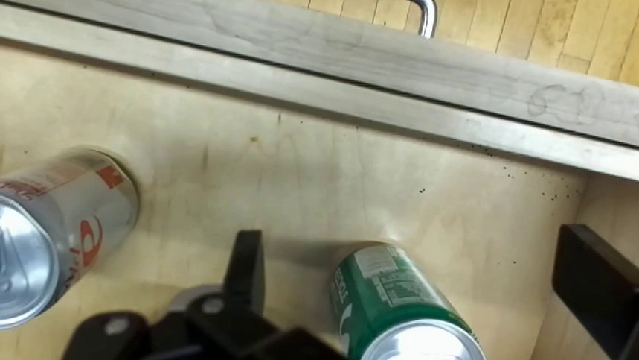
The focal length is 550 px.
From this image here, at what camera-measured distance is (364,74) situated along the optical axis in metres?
0.195

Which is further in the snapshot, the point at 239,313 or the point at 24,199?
the point at 24,199

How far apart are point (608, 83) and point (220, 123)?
182 mm

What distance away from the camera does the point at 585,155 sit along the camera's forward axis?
0.215 m

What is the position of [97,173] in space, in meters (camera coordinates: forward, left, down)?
(0.266, 0.109, -0.003)

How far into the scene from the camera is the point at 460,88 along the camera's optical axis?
198mm

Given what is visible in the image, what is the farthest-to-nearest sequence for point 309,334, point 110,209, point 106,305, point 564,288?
point 106,305, point 110,209, point 564,288, point 309,334

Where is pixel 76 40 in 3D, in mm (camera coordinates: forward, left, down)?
(189, 85, -48)

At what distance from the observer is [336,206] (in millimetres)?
303

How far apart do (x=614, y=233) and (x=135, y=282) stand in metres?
0.250

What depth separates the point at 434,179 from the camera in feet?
0.995

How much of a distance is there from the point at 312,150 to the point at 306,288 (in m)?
0.079

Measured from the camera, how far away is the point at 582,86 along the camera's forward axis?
19.9cm

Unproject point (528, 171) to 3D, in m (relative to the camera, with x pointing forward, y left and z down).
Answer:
(0.304, -0.115, -0.004)

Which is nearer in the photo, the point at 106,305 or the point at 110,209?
the point at 110,209

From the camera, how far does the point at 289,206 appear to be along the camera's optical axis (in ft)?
0.990

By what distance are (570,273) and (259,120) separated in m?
0.183

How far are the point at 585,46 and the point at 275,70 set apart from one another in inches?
38.77

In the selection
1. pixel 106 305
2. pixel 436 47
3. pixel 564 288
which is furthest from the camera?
pixel 106 305

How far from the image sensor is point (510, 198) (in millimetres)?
307

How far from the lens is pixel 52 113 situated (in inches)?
11.37

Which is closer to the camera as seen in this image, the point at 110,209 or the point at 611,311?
the point at 611,311

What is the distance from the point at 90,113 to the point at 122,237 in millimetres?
69
